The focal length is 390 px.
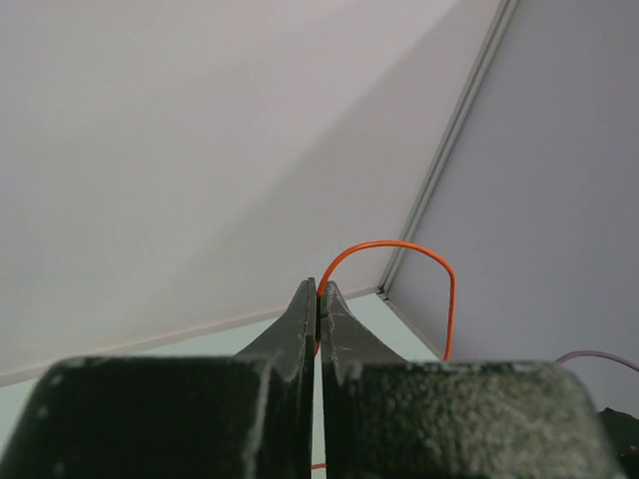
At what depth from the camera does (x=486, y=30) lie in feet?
2.75

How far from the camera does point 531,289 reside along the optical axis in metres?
0.86

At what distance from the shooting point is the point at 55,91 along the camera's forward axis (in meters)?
0.48

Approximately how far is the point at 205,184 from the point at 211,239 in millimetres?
120

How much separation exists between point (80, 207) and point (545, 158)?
0.86 metres

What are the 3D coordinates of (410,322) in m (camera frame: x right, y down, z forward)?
(0.251, 0.229, 1.114)

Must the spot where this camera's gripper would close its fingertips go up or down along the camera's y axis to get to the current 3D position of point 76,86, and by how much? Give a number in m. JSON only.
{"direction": "up", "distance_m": 0.216}

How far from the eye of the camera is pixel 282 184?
766mm

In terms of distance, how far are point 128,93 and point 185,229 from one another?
0.825 ft

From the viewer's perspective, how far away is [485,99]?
0.89m

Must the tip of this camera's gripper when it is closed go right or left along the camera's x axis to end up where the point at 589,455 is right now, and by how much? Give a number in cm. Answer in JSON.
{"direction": "right", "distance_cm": 2.2}

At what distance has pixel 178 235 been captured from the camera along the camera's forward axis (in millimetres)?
700

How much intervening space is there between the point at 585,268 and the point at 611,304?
79mm

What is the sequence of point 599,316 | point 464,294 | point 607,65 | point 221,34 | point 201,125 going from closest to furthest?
point 221,34 → point 201,125 → point 607,65 → point 599,316 → point 464,294

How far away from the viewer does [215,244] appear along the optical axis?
761mm

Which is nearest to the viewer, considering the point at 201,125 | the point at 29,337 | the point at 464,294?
the point at 201,125

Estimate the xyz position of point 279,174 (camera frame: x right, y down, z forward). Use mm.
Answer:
(-84, -132, 750)

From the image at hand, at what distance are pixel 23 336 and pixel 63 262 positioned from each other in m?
0.16

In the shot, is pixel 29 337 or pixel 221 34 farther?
pixel 29 337

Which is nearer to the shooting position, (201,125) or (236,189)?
(201,125)

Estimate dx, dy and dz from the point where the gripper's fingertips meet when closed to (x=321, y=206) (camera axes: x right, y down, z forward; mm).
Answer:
(0, -99, 717)

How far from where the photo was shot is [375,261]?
112.5cm

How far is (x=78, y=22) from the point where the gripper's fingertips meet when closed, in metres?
0.50

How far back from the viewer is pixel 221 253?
0.78 meters

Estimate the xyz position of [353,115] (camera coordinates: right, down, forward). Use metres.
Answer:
(0.061, -0.251, 0.768)

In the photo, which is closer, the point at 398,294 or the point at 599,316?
the point at 599,316

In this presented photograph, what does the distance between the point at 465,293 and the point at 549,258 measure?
0.757 feet
